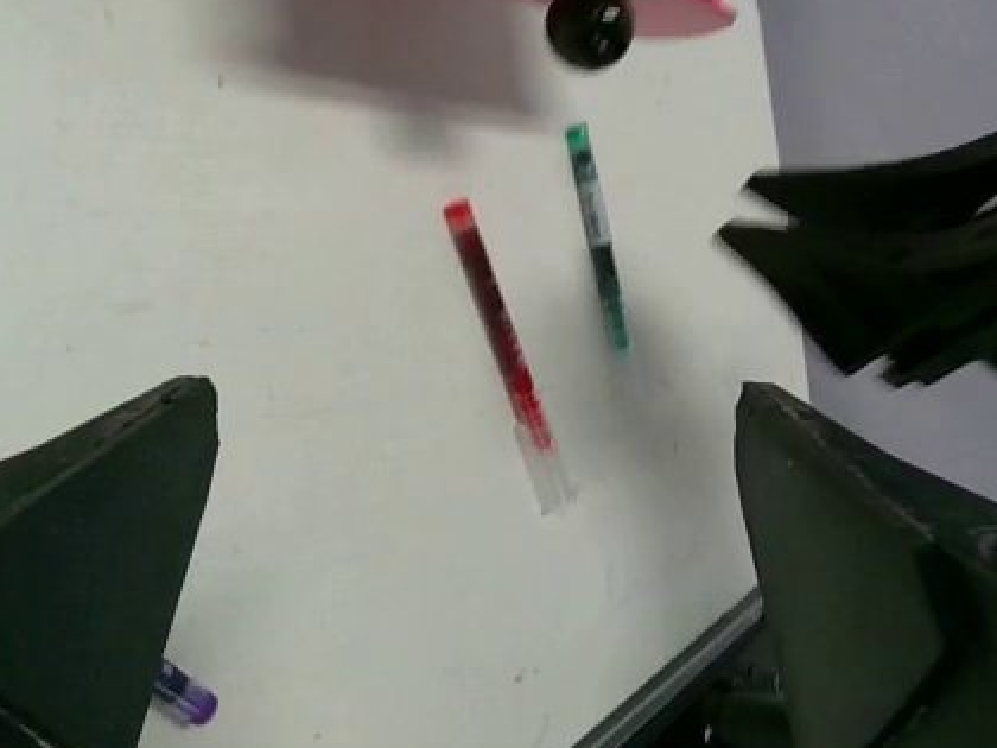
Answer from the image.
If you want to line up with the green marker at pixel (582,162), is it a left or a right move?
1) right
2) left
1
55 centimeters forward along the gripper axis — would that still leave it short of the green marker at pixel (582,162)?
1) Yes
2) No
2
